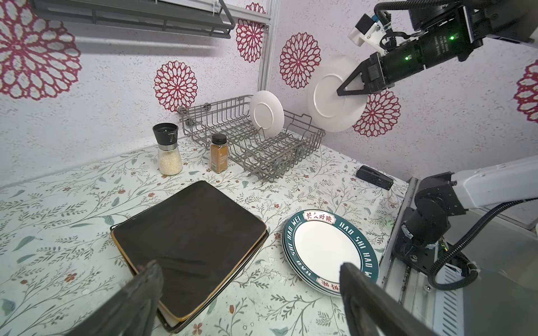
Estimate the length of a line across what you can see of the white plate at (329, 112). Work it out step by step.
Actual size ≈ 17.0 cm
Edges: (325, 61), (345, 129)
Apparent size = √((345 − 325)² + (129 − 61)²) = 71 px
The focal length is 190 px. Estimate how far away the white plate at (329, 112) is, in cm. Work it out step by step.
Distance = focal length × actual size ÷ apparent size = 190 × 17.0 ÷ 71 = 45.5 cm
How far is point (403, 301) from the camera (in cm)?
34.0
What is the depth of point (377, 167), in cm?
75.9
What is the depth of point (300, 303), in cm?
31.7
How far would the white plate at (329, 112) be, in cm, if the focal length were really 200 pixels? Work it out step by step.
Distance = focal length × actual size ÷ apparent size = 200 × 17.0 ÷ 71 = 47.9 cm
